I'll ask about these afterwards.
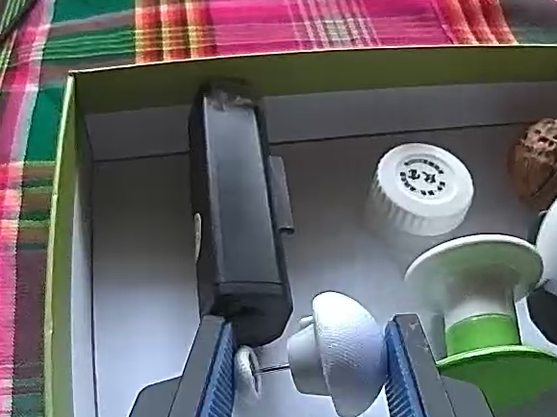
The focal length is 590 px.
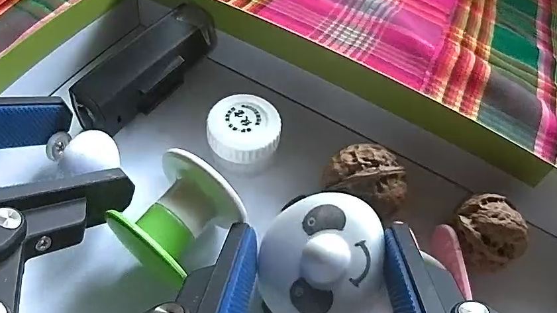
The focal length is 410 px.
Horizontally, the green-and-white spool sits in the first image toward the right.
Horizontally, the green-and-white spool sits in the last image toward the left.
